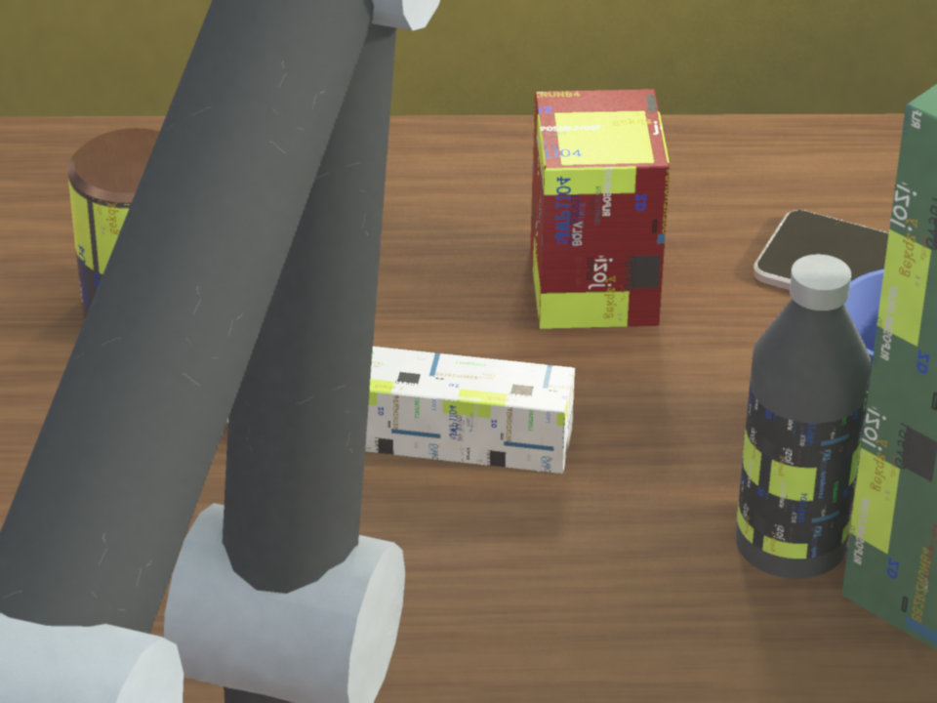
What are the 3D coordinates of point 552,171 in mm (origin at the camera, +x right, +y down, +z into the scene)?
(48, -103, 1574)

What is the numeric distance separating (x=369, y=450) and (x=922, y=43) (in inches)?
31.70

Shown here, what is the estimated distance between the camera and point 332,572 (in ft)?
3.90

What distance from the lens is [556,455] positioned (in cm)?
153.5

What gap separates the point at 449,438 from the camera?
5.054 feet

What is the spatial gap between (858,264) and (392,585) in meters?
0.56

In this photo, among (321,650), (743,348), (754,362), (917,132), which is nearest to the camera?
(321,650)

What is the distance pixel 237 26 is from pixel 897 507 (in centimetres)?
52.4

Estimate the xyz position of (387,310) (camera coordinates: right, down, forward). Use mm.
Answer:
(-49, -25, 1660)

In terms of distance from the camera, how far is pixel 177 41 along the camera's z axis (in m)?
2.16

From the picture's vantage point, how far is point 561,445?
153.0cm

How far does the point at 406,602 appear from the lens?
146.2 centimetres

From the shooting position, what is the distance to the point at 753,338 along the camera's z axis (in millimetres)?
1642

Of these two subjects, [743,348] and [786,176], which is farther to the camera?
[786,176]

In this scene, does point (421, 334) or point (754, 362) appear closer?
point (754, 362)

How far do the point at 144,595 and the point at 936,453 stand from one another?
1.807 feet

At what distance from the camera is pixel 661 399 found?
1.60 m
